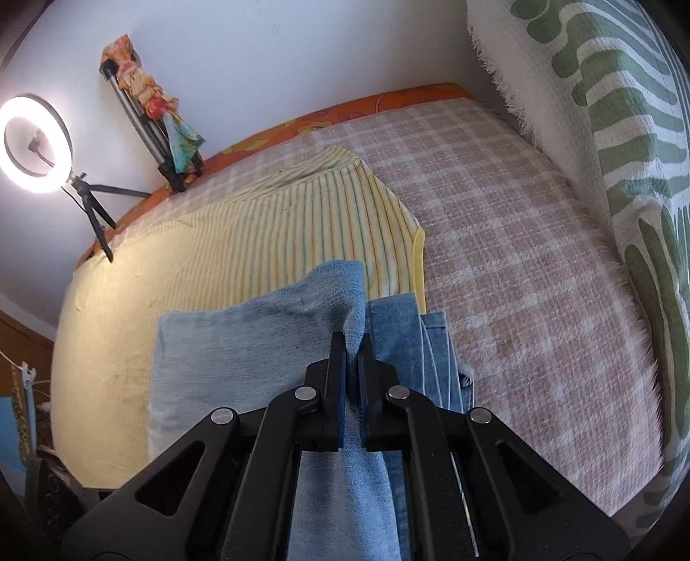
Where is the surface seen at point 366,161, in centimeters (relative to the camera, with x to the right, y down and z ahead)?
(2.4, -13.6, 30.0)

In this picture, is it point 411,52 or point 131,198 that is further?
point 131,198

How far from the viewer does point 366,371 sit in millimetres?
86

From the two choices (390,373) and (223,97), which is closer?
(390,373)

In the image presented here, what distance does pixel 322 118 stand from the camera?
39.1cm

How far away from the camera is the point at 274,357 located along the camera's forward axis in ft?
0.494

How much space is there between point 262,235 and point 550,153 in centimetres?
36.6

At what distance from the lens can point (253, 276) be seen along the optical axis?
10.13 inches

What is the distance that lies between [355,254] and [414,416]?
183mm

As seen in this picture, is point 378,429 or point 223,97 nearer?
point 378,429

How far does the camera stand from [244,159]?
1.279ft

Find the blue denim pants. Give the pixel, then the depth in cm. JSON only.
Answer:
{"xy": [258, 345], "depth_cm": 16.0}

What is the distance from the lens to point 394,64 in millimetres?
347

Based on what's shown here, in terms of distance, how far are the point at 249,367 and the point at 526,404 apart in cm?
20.1

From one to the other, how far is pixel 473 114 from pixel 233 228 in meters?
0.367

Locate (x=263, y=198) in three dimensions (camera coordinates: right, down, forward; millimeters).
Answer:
(-104, -93, 311)

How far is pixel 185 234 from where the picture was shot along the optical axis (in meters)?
0.334

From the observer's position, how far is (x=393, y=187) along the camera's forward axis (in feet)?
0.889

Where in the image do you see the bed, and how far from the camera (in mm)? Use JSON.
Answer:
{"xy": [518, 259], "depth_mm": 200}
